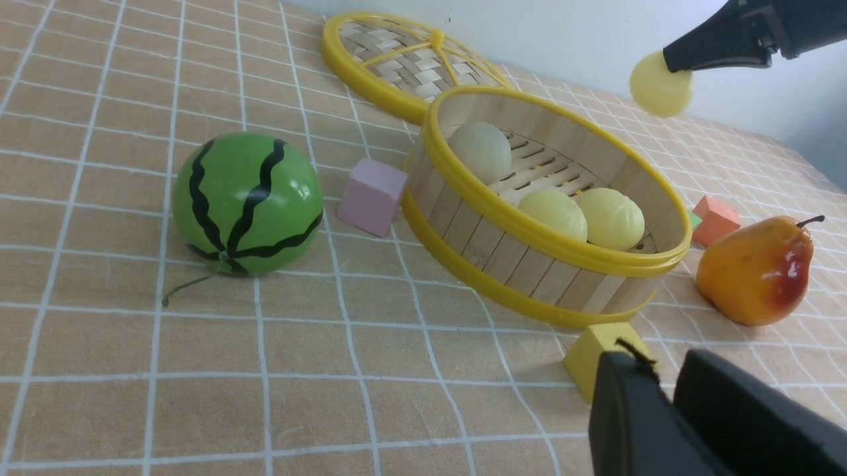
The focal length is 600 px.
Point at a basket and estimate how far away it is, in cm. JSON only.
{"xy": [578, 285], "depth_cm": 38.8}
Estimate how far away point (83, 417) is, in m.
0.240
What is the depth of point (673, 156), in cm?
78.6
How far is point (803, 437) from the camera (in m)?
0.088
